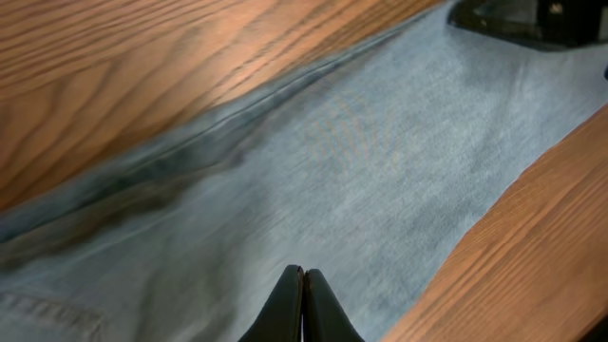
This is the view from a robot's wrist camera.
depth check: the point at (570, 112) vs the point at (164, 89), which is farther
Probably the point at (570, 112).

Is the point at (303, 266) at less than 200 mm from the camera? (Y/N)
N.

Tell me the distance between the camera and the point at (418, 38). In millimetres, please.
Roughly 248 mm from the viewpoint.

